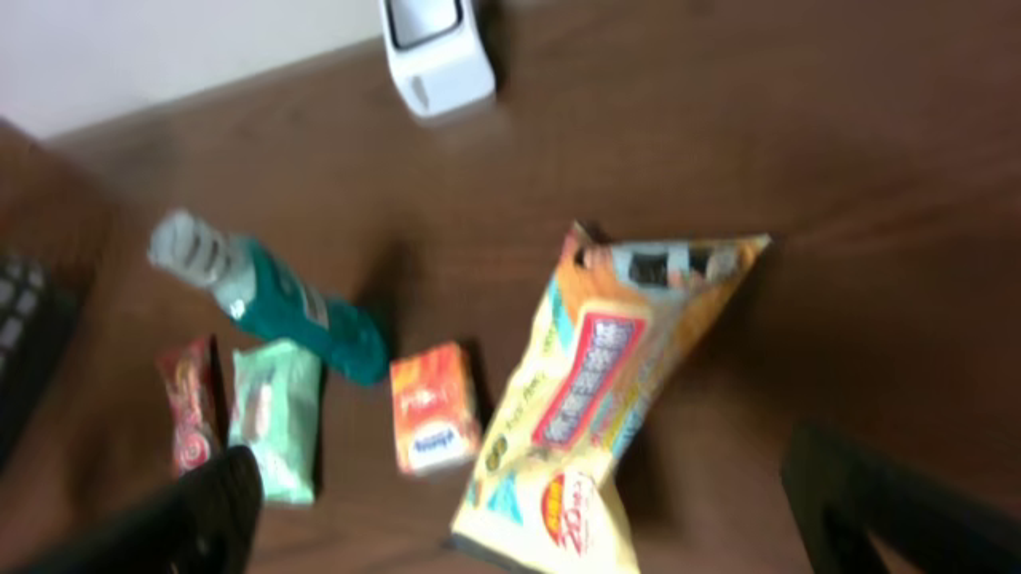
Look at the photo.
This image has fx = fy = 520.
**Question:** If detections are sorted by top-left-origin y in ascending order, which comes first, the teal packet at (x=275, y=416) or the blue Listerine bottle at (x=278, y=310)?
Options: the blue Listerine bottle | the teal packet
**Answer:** the blue Listerine bottle

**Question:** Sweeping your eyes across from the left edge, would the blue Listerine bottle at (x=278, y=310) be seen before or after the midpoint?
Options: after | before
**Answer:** before

